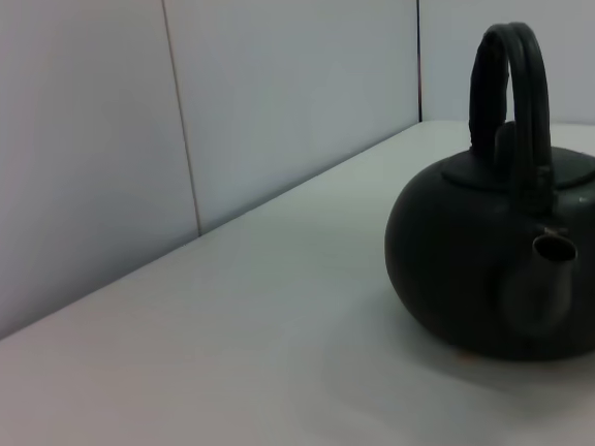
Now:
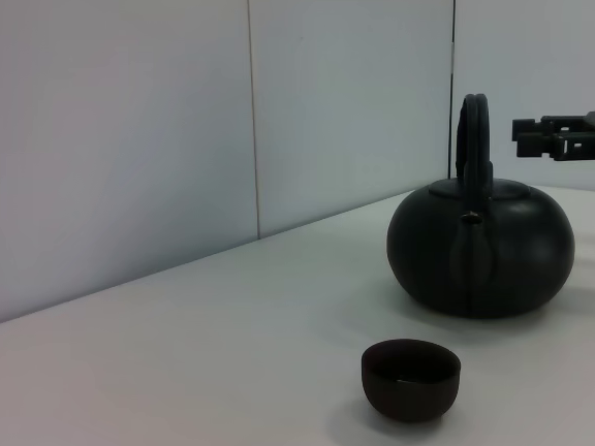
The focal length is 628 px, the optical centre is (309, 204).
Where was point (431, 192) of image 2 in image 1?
[446, 178]
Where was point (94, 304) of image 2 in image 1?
out of view
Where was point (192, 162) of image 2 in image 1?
[91, 146]
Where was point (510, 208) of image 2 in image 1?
[578, 199]
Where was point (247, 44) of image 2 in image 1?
out of view
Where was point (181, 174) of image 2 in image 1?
[77, 166]
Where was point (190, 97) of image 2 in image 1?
[74, 53]
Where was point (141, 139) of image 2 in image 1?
[4, 125]
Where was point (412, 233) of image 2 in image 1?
[429, 246]
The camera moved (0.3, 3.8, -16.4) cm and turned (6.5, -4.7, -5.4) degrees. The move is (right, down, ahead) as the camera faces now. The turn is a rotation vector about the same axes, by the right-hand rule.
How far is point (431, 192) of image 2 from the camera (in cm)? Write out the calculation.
In image 1: (446, 178)
Lens distortion: small
Without the rotation = (446, 178) rotated by (-6.5, 4.7, 5.4) degrees = (500, 265)
Shift in y = 265 − 192 = 73 px
Pixels from centre = 265 − 204 = 61 px
Depth = (focal length × move down − pixels from centre × move ahead) / shift = (628 × 3.8 − 61 × (-16.4)) / 73 = (2386.4 − (-1000.4)) / 73 = 3386.8 / 73 = 46.4 cm
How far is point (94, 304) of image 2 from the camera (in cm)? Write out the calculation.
In image 1: out of view, so can't triangulate
Depth ≈ 51.1 cm
